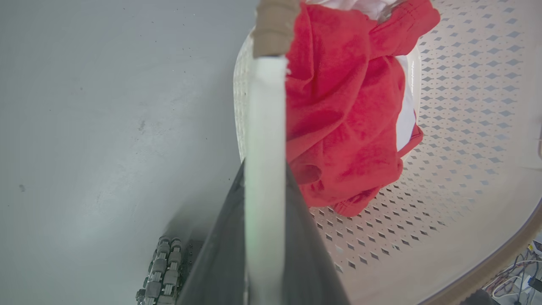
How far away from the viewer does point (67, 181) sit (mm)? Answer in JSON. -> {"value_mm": 189}
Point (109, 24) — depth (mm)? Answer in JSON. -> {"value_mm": 160}
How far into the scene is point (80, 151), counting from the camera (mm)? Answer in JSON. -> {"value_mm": 186}
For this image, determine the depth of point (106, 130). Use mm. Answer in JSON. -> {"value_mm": 186}
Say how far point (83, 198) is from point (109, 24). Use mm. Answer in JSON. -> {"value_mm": 161}
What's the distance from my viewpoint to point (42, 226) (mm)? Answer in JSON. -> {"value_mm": 195}
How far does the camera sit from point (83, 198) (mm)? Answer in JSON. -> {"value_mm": 192}
